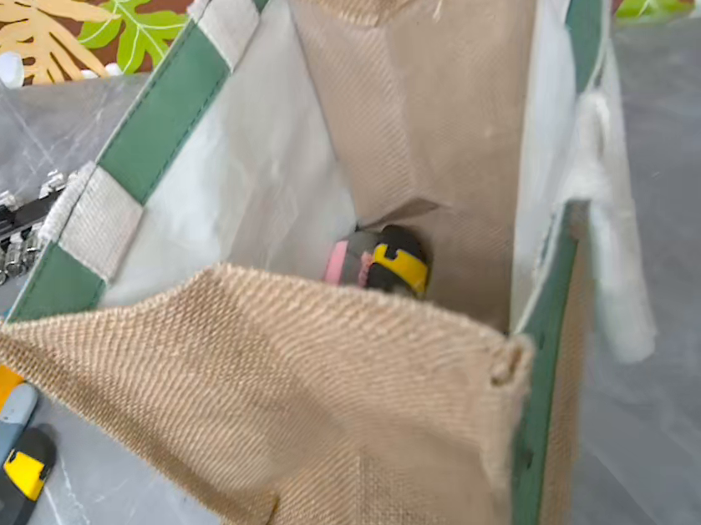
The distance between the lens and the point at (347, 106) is 34.6 centimeters.
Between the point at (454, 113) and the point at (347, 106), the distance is 5.9 centimeters.
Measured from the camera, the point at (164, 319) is 16.5 centimeters away.
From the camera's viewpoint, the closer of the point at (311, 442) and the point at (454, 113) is the point at (311, 442).
